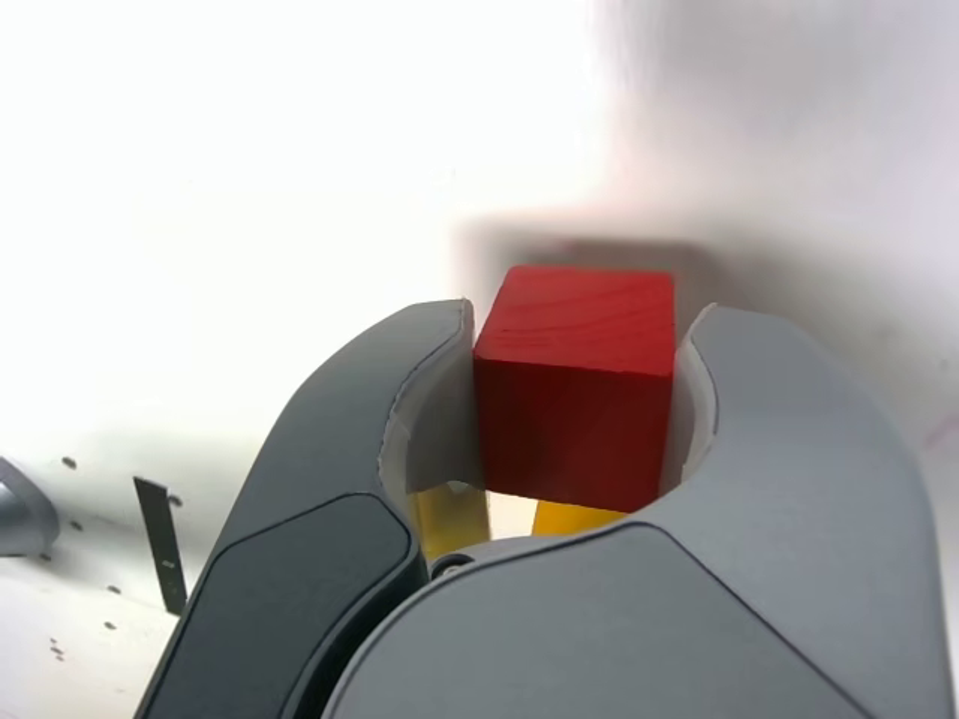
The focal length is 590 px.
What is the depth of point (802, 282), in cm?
16.6
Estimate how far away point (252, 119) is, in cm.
17.9
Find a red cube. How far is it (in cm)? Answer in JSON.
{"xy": [579, 381], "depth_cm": 11.3}
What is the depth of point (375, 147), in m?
0.17
